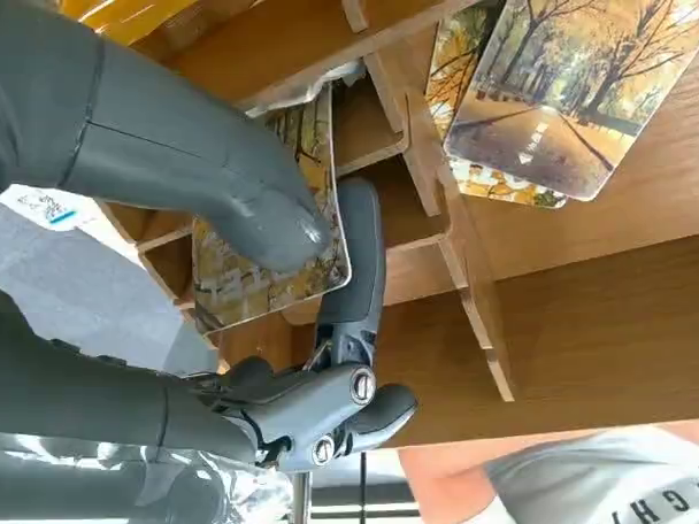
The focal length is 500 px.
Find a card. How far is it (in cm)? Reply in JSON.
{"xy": [585, 62], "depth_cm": 14.3}
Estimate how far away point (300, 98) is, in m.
0.131
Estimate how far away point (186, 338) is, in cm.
141.5
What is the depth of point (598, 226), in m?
0.175
